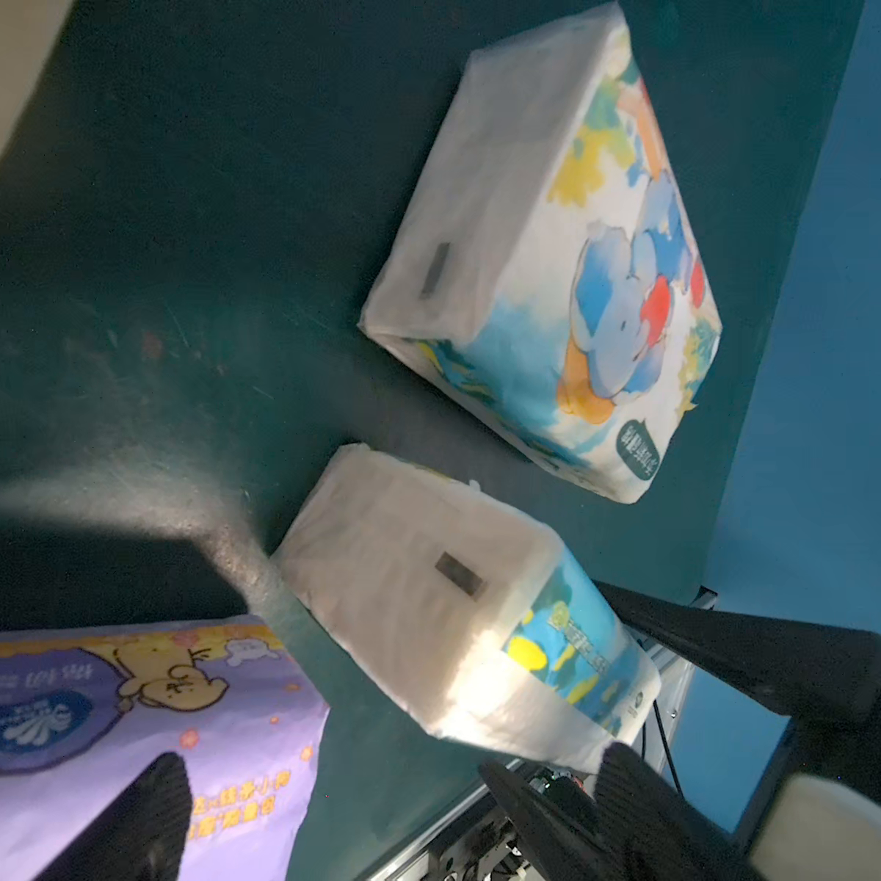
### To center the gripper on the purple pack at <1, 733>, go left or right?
The lateral correction needed for the purple pack at <1, 733> is to the left.

